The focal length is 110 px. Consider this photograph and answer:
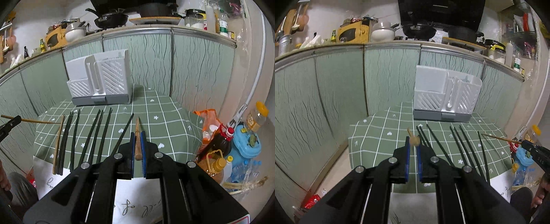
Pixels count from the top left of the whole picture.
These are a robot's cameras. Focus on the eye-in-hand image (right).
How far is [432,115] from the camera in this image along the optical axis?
0.375m

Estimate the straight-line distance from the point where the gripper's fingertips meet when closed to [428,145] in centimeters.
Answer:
16.7

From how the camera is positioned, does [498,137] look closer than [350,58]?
Yes

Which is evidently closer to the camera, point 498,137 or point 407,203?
point 407,203

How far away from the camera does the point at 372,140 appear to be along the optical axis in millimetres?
276

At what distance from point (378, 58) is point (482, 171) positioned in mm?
867

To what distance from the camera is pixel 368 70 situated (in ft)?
2.464

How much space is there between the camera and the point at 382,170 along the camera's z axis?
0.063m

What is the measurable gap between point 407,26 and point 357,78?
606 mm

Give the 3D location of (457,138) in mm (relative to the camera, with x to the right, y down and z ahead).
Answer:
(149, 78, 318)

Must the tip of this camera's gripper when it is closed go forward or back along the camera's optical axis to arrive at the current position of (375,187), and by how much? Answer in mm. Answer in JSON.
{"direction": "back", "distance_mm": 83}

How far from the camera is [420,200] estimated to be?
156 mm

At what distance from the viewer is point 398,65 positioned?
69.0 cm

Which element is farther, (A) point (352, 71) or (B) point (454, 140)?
(A) point (352, 71)

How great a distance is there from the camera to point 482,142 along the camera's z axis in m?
0.300

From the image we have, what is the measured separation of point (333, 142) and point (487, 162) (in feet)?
2.728

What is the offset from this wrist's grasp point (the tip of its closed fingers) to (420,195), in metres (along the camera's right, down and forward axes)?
(0.016, 0.127, 0.034)

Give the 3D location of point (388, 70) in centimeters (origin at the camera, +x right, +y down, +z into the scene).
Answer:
(-17.1, -31.9, 72.1)

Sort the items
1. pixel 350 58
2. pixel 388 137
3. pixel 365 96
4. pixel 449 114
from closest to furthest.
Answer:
pixel 388 137 → pixel 449 114 → pixel 350 58 → pixel 365 96

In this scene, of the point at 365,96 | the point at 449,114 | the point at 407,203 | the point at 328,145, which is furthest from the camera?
the point at 365,96

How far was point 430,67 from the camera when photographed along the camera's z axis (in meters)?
0.337

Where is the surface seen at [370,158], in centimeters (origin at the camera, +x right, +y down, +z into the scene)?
(-10.1, 10.8, 22.6)

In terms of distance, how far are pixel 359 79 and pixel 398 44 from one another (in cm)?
40.9

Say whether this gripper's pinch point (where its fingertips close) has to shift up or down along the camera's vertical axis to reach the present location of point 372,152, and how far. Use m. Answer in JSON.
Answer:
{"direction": "down", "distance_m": 0.062}

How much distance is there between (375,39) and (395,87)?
1.389ft

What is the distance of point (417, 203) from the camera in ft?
0.486

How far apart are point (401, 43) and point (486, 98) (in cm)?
72.4
